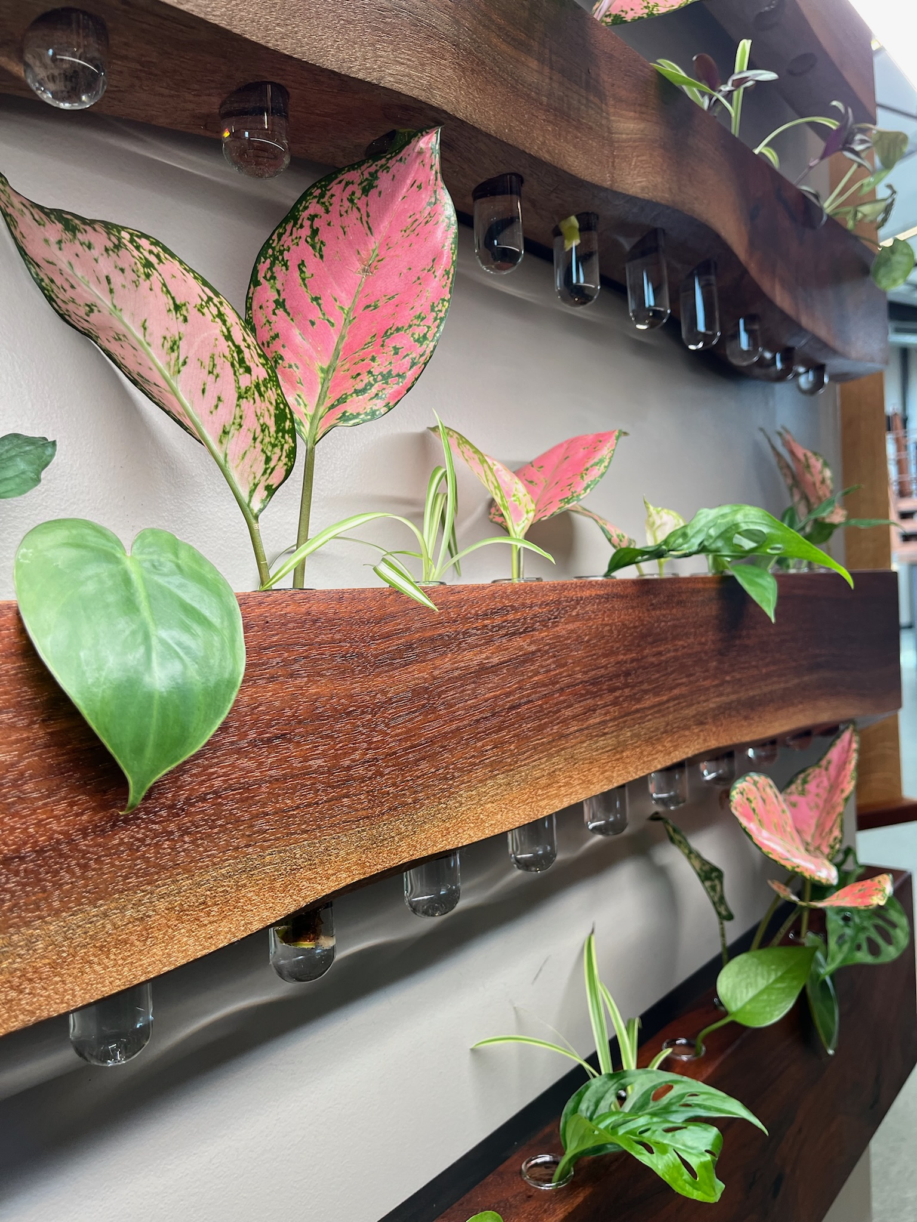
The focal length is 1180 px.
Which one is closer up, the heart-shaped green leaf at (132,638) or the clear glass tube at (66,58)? The heart-shaped green leaf, I think.
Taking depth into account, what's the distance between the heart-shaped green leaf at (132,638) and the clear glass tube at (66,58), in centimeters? roughly 20.5 centimeters
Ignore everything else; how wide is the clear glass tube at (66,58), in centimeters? Something like 2.8 centimeters.
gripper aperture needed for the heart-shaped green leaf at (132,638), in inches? Somewhere near 2.8 inches.
